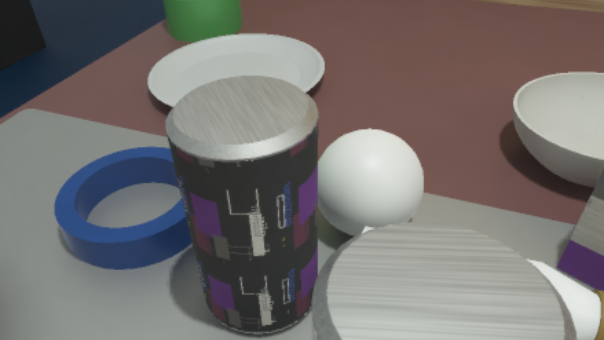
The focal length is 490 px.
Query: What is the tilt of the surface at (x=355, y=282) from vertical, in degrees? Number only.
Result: 90
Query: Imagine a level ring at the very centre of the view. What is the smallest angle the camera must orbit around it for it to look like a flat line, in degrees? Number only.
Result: 37
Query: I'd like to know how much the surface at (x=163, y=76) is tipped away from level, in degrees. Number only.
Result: 29
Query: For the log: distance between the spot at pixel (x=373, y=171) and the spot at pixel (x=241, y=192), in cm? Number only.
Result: 10.3
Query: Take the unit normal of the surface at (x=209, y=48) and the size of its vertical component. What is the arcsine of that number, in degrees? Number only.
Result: 62
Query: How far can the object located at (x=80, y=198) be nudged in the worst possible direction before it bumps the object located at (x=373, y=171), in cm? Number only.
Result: 7.2
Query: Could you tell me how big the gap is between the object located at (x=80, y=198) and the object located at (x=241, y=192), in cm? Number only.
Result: 2.9
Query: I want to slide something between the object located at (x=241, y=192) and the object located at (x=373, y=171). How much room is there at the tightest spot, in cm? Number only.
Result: 2.0
